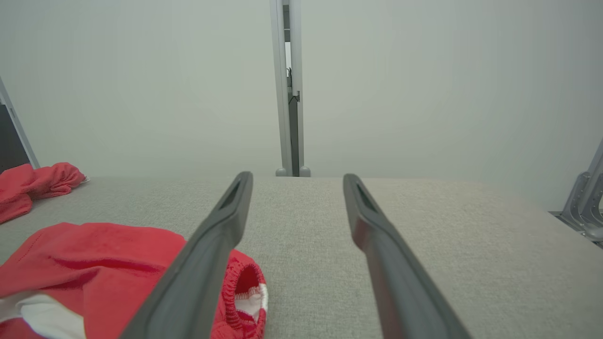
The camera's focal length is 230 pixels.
Input: What's the camera depth reading for the garment at pixel (94, 263) in centimeters? No need to be exact. Digits only.
Output: 20
Input: Guess how far point (431, 137) is from the lens. Give it in centimeters. No need to be exact. Digits only.
Output: 73
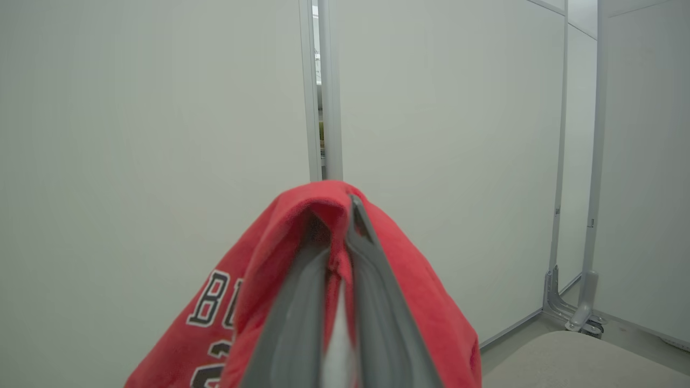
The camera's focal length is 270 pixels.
Input: What's the camera depth reading for point (312, 38) in centimeters? No need to be exact. Digits only.
Output: 54
Input: Guess how far point (106, 357) is from the lens. Give it in centimeters. No need to be exact. Digits only.
Output: 41
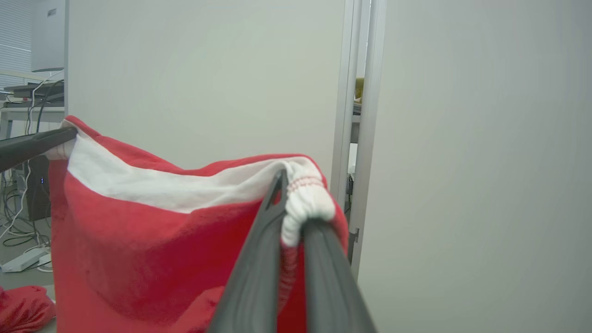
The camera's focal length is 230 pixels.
Input: What's the camera depth reading for point (403, 301) in centimeters? No need to be exact. Digits only.
Output: 51
Input: Guess how far the partition post at pixel (368, 139) is from the lens. Give it in centimeters. No need to be exact. Digits only.
Output: 51
